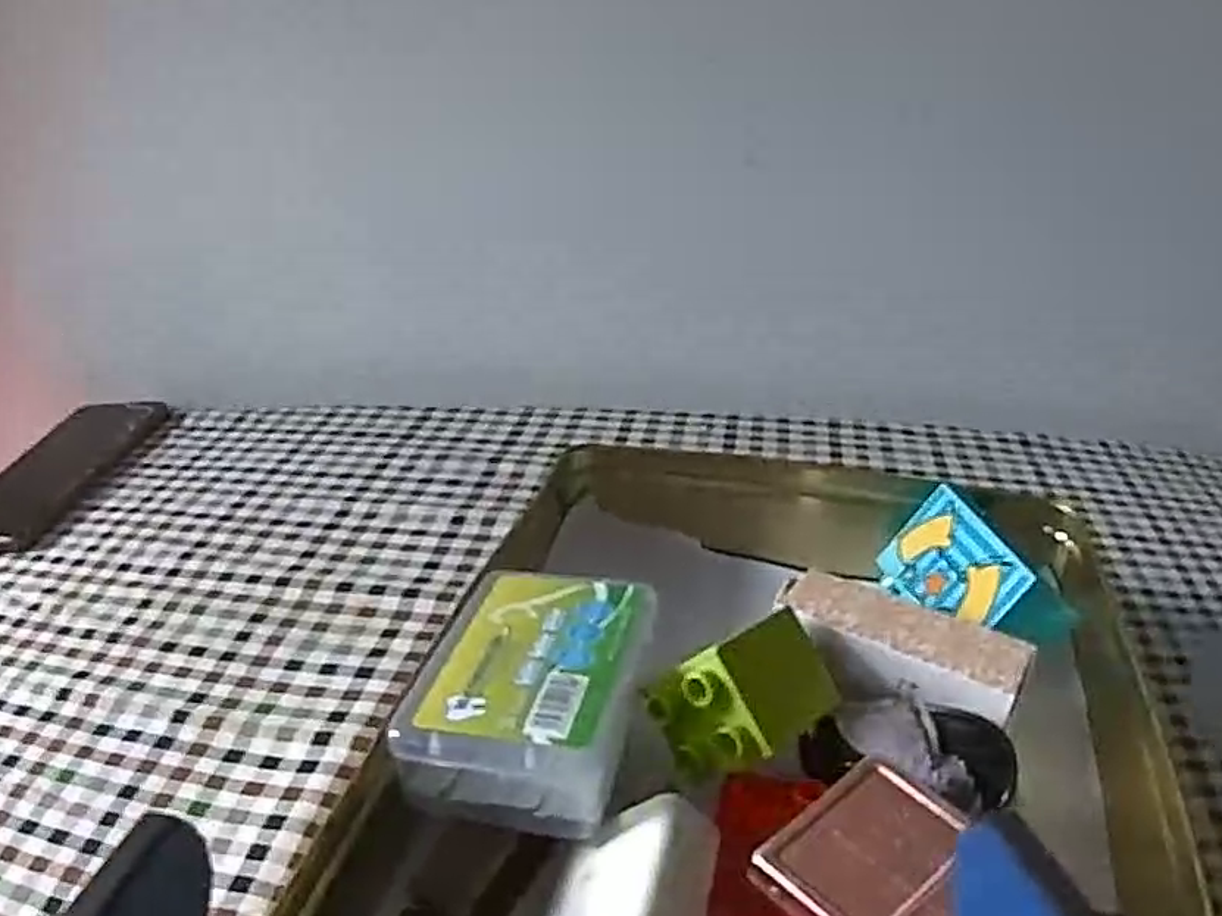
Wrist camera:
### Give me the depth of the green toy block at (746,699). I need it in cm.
That's 21.4 cm.

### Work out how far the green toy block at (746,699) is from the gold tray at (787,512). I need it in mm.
roughly 124 mm

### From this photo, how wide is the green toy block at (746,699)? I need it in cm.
That'd be about 3.0 cm.

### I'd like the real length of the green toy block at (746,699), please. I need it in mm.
Best guess, 45 mm.

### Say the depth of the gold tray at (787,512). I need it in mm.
321 mm from the camera.

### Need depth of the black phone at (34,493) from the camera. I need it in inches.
About 16.2 in.

